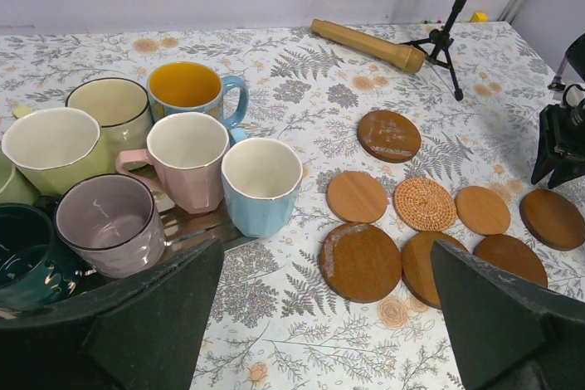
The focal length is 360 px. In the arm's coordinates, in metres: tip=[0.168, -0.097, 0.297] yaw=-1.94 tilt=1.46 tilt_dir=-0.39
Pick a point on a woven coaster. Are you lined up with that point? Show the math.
Woven coaster: pixel (423, 202)
Going straight down, the gripper lands at: (277, 364)
Error right in the picture ≈ 0.200 m
Error up in the picture ≈ 0.231 m
Picture right, in the arm's axes = (cos(yaw), sin(yaw)) = (cos(-1.94), sin(-1.94)) = (-0.361, -0.933)
Picture up, in the arm's axes = (-sin(yaw), cos(yaw)) = (0.933, -0.361)
Move = error right * picture right + error up * picture up = 0.200 * (-0.361, -0.933) + 0.231 * (0.933, -0.361) = (0.143, -0.270) m
Goal = tip + move = (0.168, -0.097) + (0.143, -0.270) = (0.311, -0.367) m
Distance to move = sqrt(0.143^2 + (-0.270)^2) = 0.306 m
Lined up (within 0.02 m)? 0.306 >= 0.02, so no
